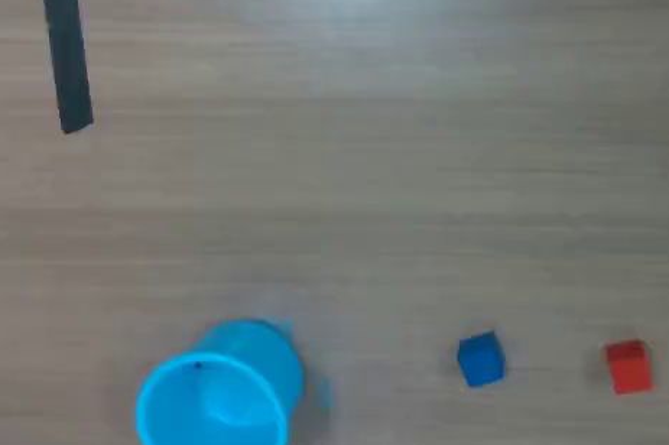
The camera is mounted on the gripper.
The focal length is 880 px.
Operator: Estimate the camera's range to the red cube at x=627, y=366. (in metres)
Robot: About 0.588 m from the camera.
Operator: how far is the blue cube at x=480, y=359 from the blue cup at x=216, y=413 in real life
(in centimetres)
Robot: It comes to 20.2 cm.
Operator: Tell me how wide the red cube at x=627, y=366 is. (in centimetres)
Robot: Somewhere near 2.6 cm.
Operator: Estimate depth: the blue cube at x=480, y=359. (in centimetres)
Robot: The blue cube at x=480, y=359 sits about 59.6 cm away.
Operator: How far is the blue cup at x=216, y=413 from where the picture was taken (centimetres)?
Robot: Close to 64.3 cm.
